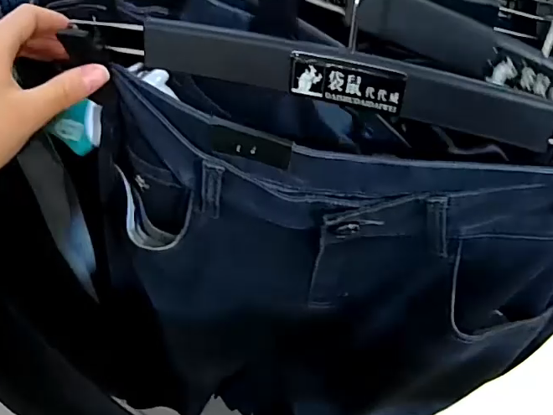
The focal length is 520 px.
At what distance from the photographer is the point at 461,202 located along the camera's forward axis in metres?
0.293

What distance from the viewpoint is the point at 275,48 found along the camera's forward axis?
251 mm

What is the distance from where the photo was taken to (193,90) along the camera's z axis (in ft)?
1.103

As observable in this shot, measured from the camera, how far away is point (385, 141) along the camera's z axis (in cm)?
31.5

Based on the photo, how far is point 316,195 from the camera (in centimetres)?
30.1

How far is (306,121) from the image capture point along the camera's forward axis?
302mm

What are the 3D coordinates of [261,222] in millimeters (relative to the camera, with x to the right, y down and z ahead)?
(-10, 10, 338)

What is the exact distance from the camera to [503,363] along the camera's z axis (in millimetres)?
399

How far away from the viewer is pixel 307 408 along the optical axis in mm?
571

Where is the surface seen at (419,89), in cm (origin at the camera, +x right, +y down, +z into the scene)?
(7.2, -5.8, 24.5)

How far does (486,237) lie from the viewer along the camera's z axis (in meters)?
0.306

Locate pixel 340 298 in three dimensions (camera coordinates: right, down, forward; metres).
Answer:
(0.053, 0.074, 0.414)
